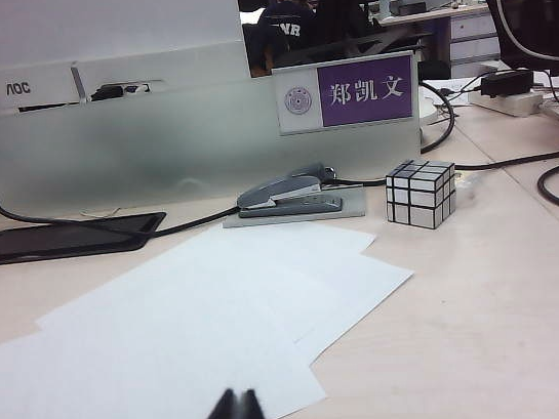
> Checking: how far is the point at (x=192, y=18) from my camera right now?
74.8 cm.
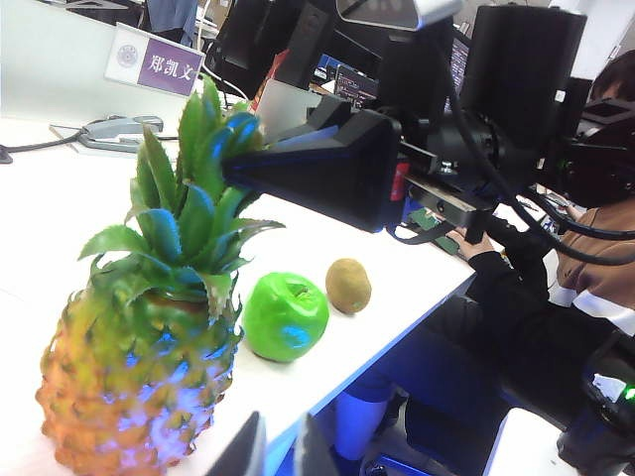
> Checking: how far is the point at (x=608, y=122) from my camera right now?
27.5 cm.
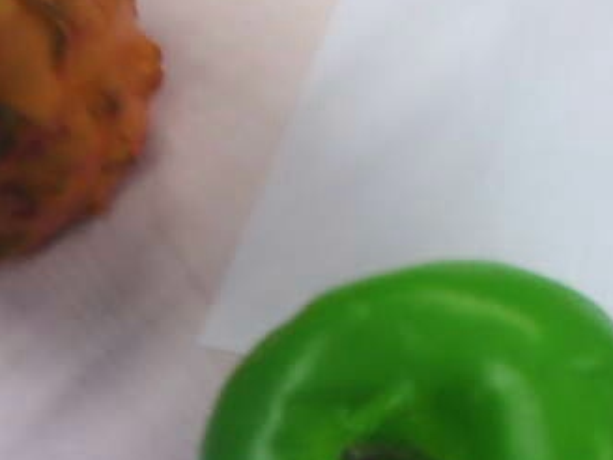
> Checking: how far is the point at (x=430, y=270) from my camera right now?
13.6 cm.
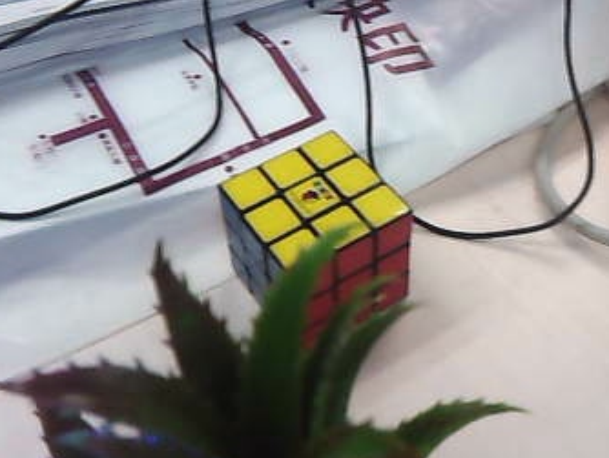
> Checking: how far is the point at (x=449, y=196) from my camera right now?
40.4 cm.
